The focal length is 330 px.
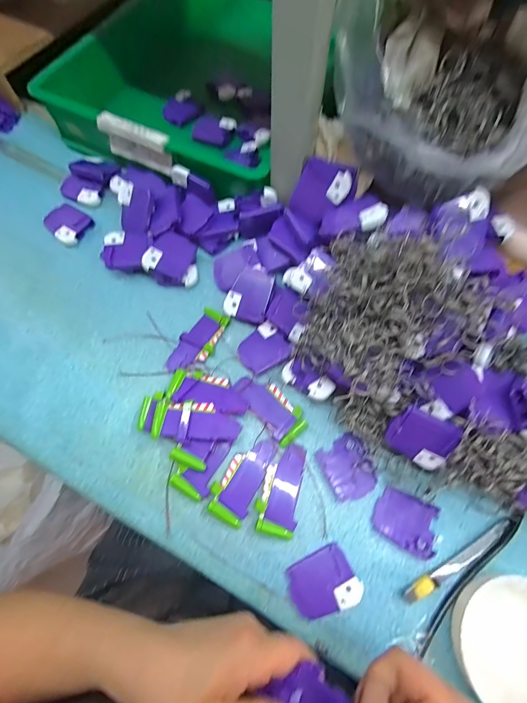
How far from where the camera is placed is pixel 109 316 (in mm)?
417

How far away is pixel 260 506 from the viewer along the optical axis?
325 millimetres

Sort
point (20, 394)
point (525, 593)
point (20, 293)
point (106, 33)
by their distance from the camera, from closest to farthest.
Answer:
point (525, 593) < point (20, 394) < point (20, 293) < point (106, 33)

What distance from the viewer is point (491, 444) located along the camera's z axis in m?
0.288

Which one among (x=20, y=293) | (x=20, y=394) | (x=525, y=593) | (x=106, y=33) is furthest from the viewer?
(x=106, y=33)

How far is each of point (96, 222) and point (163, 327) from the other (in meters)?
0.193

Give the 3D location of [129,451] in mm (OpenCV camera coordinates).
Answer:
(-145, 108, 353)

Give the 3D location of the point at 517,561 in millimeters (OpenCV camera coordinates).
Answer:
(244, 202, 311)

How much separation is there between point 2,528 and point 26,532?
0.103m

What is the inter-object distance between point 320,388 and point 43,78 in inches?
21.46

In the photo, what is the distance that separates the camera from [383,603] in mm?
302

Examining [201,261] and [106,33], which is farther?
[106,33]

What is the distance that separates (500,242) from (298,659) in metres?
0.417

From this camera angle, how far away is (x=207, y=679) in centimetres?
19.4

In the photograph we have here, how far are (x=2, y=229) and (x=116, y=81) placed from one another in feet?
0.972

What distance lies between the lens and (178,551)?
0.319 meters

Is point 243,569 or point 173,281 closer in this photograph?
point 243,569

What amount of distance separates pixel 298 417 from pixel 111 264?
0.293m

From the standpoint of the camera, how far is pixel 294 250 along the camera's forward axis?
15.89 inches

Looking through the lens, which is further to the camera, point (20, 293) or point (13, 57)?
point (13, 57)

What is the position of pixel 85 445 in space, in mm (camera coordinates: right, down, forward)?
(-194, 103, 355)

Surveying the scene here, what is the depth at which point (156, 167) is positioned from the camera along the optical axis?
447 millimetres

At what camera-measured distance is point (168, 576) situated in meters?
0.422
